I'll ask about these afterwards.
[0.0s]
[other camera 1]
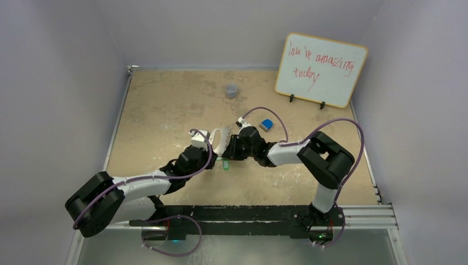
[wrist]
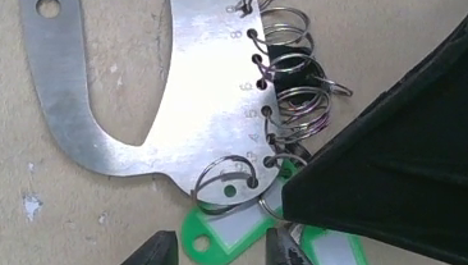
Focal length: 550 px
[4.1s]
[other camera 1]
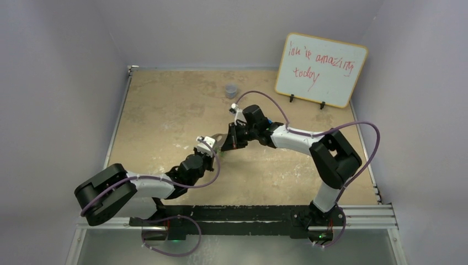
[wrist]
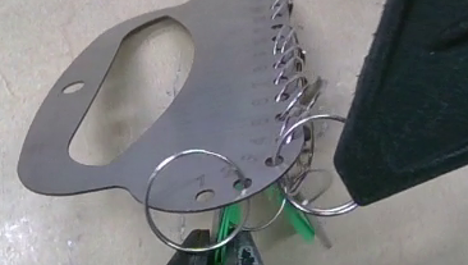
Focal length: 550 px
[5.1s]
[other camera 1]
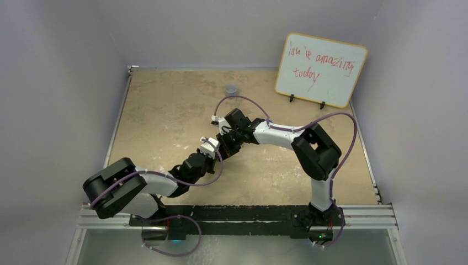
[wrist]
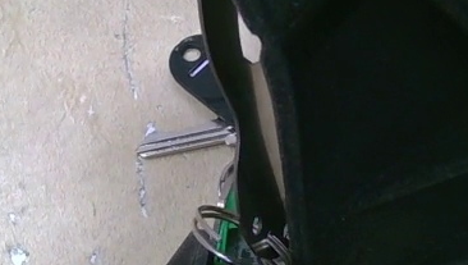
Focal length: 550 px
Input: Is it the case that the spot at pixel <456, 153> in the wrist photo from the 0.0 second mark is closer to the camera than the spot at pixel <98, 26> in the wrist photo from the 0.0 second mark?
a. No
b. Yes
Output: b
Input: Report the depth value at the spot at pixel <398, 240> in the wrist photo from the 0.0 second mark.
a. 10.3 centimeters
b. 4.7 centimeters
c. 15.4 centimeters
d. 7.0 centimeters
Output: c
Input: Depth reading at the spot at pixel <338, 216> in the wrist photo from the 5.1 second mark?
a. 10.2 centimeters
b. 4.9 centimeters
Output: a
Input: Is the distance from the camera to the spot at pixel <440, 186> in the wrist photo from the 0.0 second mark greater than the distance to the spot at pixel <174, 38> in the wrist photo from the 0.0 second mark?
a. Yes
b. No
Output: b
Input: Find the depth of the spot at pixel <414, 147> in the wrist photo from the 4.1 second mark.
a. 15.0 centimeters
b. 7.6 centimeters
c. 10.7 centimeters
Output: c
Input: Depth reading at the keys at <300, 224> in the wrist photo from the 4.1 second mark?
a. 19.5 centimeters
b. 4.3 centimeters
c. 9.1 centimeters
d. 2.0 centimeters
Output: a
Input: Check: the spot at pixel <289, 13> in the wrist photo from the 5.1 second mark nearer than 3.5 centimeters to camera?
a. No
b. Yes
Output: a
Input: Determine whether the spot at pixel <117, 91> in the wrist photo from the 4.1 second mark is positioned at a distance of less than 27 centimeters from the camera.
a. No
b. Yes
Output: b
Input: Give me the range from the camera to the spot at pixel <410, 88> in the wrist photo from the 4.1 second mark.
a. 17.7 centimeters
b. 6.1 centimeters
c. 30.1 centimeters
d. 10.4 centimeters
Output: d
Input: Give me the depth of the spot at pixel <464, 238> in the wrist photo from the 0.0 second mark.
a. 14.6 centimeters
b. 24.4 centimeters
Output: a
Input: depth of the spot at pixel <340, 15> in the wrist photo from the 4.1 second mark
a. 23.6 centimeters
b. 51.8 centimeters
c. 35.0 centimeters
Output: a
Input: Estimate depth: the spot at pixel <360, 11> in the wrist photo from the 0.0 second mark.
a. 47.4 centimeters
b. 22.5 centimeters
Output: b
